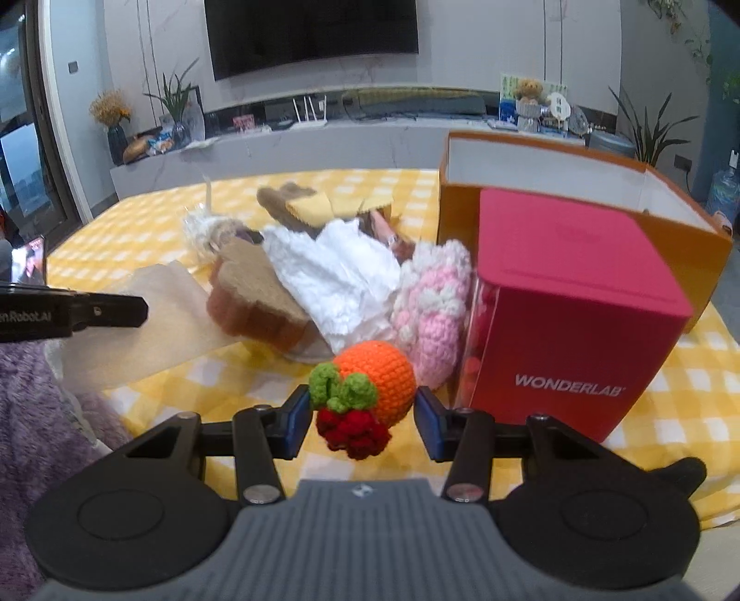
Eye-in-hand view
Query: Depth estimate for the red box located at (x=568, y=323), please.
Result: Close to 133 mm.
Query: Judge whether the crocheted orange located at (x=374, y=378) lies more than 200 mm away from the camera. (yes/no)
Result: no
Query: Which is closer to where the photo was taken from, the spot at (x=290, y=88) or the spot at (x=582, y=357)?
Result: That's the spot at (x=582, y=357).
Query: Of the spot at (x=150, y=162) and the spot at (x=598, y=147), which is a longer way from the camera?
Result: The more distant is the spot at (x=150, y=162).
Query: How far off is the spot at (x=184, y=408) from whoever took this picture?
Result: I'd estimate 227 mm.
